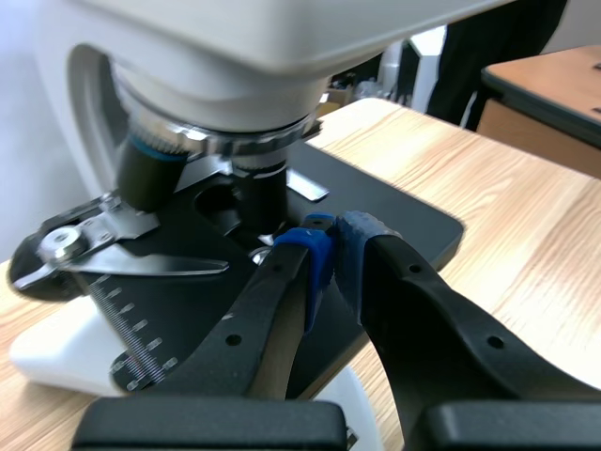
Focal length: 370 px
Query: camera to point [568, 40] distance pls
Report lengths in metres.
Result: Around 1.475 metres
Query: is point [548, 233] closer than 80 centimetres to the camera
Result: Yes
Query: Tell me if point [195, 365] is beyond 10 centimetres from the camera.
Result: No
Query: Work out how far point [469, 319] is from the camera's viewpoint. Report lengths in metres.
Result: Around 0.074 metres
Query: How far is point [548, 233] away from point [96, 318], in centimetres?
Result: Around 47.4 centimetres
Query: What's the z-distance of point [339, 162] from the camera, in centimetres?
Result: Around 20.2 centimetres
